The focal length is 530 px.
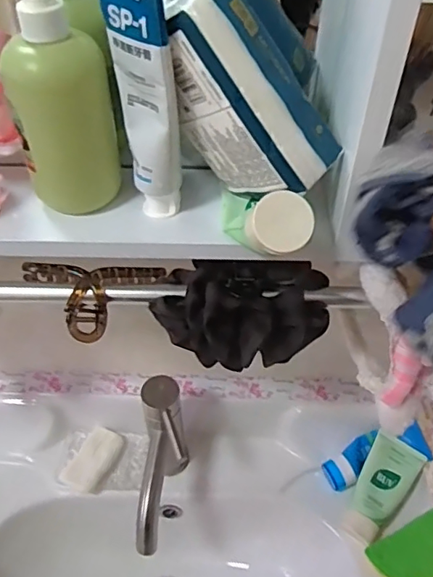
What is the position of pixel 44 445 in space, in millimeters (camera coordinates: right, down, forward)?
(-241, 220, 748)

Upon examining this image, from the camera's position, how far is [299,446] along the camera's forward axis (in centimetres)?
72.5

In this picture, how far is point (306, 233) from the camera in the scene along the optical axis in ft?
1.201

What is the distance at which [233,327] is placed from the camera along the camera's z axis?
448mm

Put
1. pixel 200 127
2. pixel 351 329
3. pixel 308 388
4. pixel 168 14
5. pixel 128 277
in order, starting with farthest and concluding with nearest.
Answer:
pixel 308 388
pixel 351 329
pixel 128 277
pixel 200 127
pixel 168 14

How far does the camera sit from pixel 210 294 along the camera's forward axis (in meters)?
0.424

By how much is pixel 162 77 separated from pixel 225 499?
61.1cm

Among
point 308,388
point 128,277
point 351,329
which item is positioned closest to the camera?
point 128,277

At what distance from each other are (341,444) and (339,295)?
12.83 inches

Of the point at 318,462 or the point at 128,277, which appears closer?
the point at 128,277

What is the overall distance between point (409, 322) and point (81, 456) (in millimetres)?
519

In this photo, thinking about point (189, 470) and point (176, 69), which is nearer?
point (176, 69)

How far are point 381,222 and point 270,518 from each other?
1.705 feet

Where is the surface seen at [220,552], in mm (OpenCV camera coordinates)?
(5, 372, 751)

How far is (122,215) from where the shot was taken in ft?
1.438

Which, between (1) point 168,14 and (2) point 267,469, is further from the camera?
(2) point 267,469

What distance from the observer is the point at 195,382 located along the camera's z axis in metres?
0.720

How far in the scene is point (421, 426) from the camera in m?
0.710

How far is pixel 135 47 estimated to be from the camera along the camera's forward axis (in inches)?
12.93

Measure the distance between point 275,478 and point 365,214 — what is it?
490mm

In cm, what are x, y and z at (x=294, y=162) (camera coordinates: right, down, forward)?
(5.3, -8.6, 36.1)

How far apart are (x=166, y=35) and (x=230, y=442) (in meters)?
0.585

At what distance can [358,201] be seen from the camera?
353 millimetres
